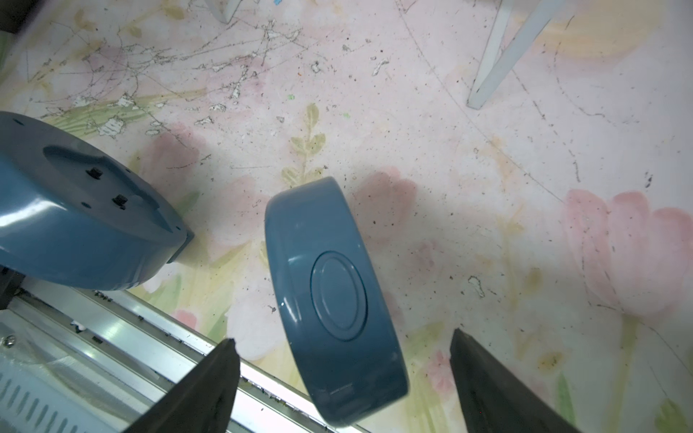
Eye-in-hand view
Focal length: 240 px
(1) Tell me the end-effector-frame translation to the blue case at pixel (x=333, y=309).
Solution: 4 millimetres left, 18 millimetres up, 3 millimetres forward
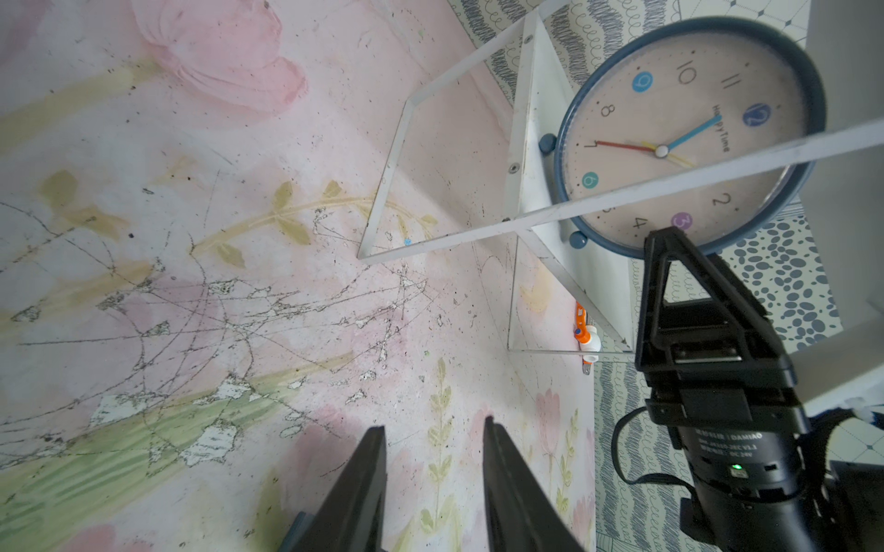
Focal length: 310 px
(2) Tell me the end-effector-frame translation to the blue clock at pixel (x=710, y=90).
Solution: 153 millimetres right, 93 millimetres up, 133 millimetres forward
